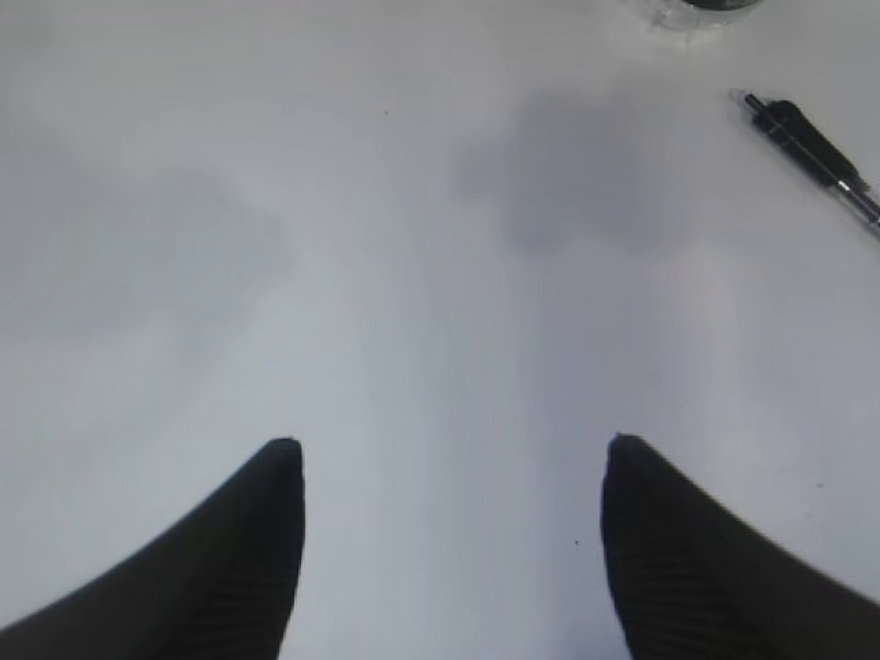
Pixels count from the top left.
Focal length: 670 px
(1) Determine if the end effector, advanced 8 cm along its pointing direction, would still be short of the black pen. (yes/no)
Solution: Yes
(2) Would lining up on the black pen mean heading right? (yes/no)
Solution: Yes
